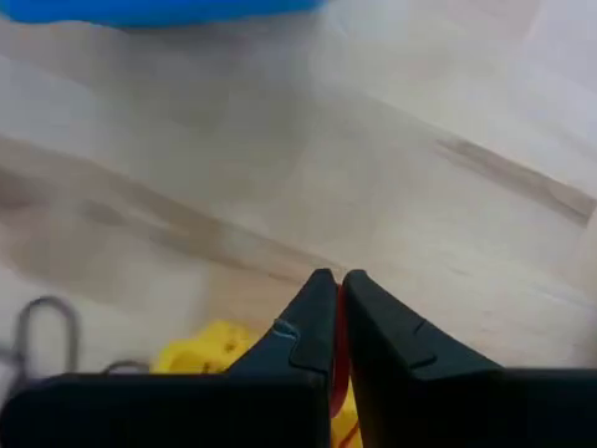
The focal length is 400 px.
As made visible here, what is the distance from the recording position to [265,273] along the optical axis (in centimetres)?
18.6

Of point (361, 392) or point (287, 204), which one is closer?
point (361, 392)

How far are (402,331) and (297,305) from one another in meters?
0.021

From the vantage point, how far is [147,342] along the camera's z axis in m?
0.188

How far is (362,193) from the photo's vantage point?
18.3 centimetres

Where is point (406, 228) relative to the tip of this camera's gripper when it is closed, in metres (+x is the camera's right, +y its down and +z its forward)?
(0.037, -0.015, 0.078)

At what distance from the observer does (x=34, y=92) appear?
0.551ft

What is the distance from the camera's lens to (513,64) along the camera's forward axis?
0.177 m

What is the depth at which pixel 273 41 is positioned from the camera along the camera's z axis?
0.170 meters

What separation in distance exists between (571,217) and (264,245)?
147 millimetres

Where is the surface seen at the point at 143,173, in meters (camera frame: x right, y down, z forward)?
(-0.067, -0.022, 0.176)

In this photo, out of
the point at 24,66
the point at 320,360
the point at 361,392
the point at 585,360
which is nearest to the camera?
the point at 320,360

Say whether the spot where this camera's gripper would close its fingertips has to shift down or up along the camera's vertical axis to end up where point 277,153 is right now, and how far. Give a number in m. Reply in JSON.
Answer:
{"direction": "up", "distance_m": 0.048}

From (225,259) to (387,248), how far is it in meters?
0.074

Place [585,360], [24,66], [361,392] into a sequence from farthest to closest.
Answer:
[585,360], [24,66], [361,392]

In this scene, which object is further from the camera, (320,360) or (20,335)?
(20,335)

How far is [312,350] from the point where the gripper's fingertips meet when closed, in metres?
0.046

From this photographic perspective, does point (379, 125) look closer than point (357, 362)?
No

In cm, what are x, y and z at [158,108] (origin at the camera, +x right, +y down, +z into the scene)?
(-5.9, -4.9, 17.2)

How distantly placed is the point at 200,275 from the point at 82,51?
0.106 meters

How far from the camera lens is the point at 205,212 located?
0.592 ft

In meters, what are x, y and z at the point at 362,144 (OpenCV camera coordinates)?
(0.029, -0.035, 0.179)

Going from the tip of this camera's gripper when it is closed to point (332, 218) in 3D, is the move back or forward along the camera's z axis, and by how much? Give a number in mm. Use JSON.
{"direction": "forward", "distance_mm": 75}

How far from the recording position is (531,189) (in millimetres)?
187

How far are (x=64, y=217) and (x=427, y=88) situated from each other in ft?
0.553

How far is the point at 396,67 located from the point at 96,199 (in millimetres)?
142

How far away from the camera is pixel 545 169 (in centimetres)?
18.6
